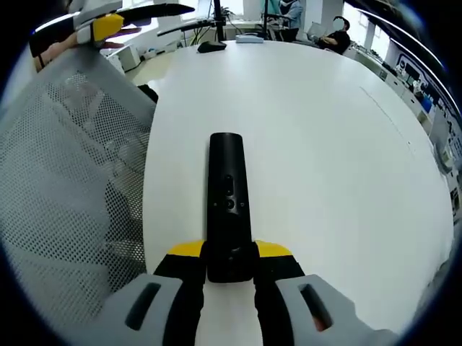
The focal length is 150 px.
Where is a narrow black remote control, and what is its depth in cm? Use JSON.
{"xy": [229, 248], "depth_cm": 11.1}
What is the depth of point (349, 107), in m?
0.225
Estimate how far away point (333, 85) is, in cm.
26.9
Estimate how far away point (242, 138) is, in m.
0.176
